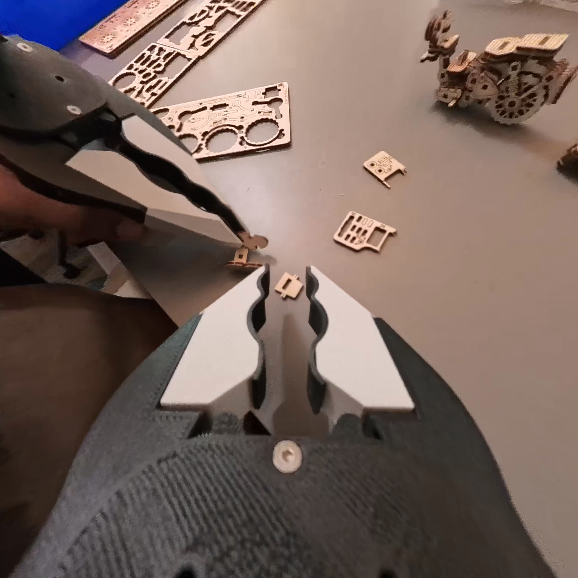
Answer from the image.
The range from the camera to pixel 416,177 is 19.4cm.
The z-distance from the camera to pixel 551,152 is 18.2cm.
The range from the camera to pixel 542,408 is 13.0cm.
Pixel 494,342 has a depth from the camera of 14.5cm.
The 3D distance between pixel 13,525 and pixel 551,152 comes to 36.5cm.
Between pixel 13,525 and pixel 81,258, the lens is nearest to pixel 13,525.
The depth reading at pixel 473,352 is 14.5cm.
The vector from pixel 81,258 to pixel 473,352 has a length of 148.6cm.
